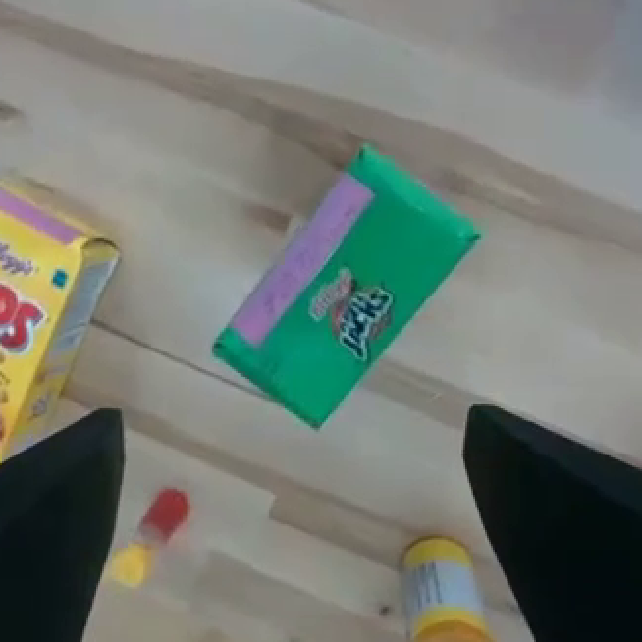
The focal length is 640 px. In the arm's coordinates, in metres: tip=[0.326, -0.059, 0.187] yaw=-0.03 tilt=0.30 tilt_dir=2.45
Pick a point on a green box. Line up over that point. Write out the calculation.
Green box: pixel (346, 285)
Spot straight below the gripper: (350, 355)
Gap right in the image ≈ -0.002 m
Gap up in the image ≈ 0.020 m
Image right, in the arm's axes = (cos(yaw), sin(yaw)) = (cos(-0.03), sin(-0.03)) = (1.000, -0.030)
Image up, in the arm's axes = (-sin(yaw), cos(yaw)) = (0.030, 1.000)
Move = gap right × image right + gap up × image up = -0.002 × (1.000, -0.030) + 0.020 × (0.030, 1.000) = (-0.001, 0.020) m
Target = tip + move = (0.326, -0.059) + (-0.001, 0.020) = (0.325, -0.039) m
Distance to move = √((-0.001)² + 0.020²) = 0.02002 m
Already lined up (within 0.02 m)? 0.02002 ≥ 0.02, so no
